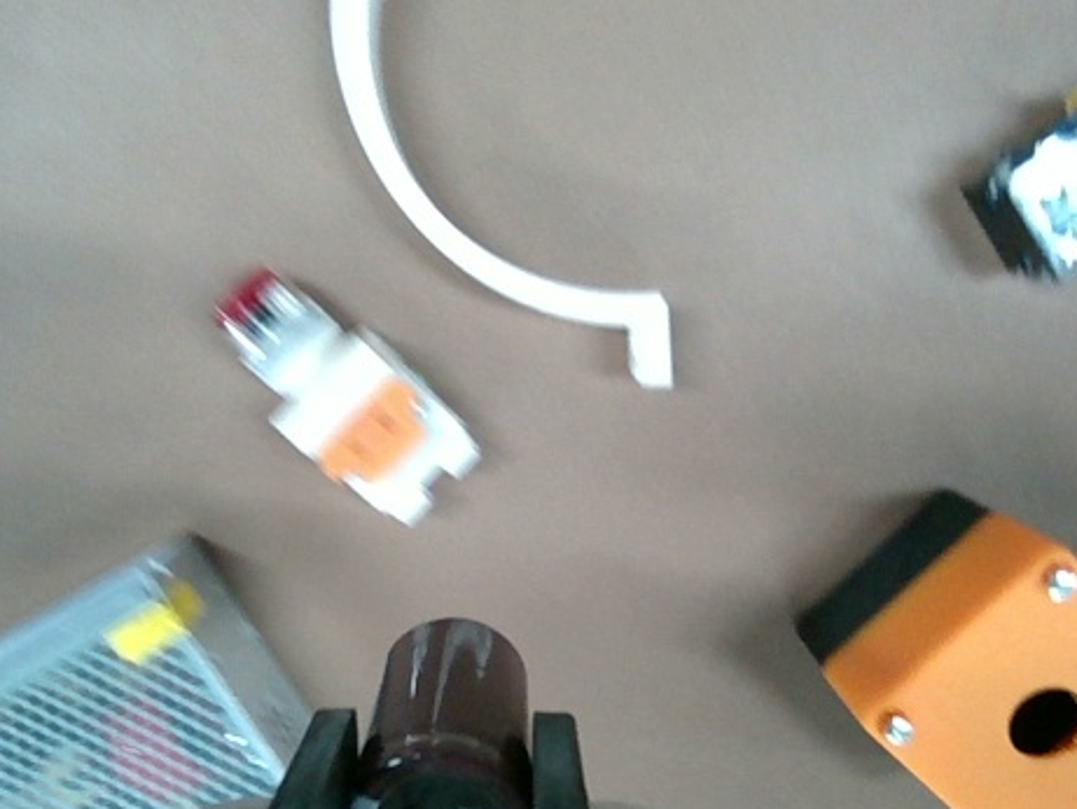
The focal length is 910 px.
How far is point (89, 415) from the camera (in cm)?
29.2
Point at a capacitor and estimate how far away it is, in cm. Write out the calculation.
Pixel: (447, 754)
Endpoints: (360, 762), (529, 762)
Apparent span = 529 − 360 = 169 px
True span ≈ 2.7 cm
Distance = focal length × true span ÷ apparent span = 910 × 2.7 ÷ 169 = 14.5 cm
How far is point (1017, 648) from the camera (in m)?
0.24
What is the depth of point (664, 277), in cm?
28.1
